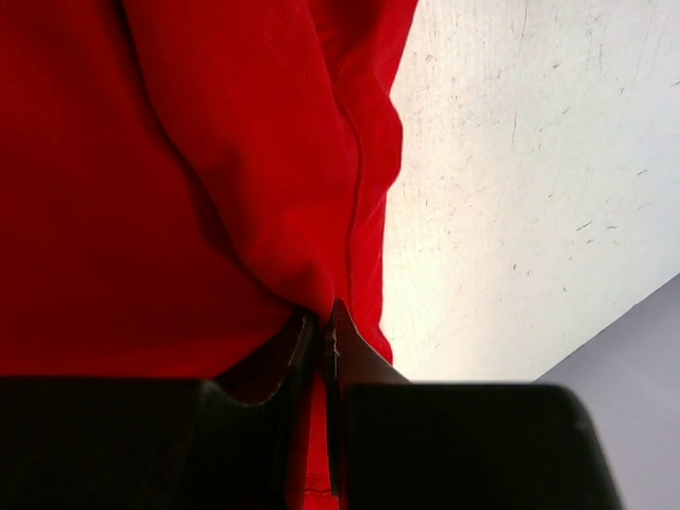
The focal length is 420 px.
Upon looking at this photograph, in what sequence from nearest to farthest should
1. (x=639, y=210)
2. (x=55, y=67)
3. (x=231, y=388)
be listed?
1. (x=231, y=388)
2. (x=55, y=67)
3. (x=639, y=210)

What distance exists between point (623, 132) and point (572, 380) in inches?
11.42

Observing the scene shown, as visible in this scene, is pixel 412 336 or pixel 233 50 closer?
pixel 233 50

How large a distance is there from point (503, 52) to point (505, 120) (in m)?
0.033

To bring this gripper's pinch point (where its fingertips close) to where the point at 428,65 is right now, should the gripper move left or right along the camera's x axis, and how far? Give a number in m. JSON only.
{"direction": "right", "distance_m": 0.042}

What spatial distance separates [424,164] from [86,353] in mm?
161

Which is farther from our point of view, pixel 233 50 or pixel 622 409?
pixel 622 409

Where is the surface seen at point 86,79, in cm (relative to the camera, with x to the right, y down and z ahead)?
(-7.3, -5.2, 11.8)

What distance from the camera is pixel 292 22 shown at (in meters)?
0.125

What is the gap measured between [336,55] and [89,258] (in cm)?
11.0

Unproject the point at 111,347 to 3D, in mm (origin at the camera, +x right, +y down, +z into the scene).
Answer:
(-89, 34, 161)

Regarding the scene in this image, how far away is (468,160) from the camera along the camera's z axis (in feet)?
0.671

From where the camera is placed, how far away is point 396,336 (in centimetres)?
25.2

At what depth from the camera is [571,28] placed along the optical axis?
0.632 ft

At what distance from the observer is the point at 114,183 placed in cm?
13.4

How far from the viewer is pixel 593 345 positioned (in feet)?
1.537

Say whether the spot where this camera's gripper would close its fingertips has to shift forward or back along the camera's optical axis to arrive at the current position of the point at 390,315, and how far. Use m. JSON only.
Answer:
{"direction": "forward", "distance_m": 0.088}

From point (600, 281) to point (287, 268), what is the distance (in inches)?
13.23

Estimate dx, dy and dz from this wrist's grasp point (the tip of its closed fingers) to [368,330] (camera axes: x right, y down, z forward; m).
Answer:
(0.021, 0.019, 0.065)

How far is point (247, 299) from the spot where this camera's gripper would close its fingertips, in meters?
0.035

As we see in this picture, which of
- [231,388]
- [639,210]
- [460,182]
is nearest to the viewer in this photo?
[231,388]

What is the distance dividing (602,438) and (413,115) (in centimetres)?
40.1

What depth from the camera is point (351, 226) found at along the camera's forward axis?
0.170 meters

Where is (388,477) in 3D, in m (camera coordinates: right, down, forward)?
(0.003, 0.016, 0.030)

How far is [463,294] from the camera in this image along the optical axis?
266 millimetres

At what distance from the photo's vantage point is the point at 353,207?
0.167m

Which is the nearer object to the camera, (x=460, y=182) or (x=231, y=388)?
(x=231, y=388)
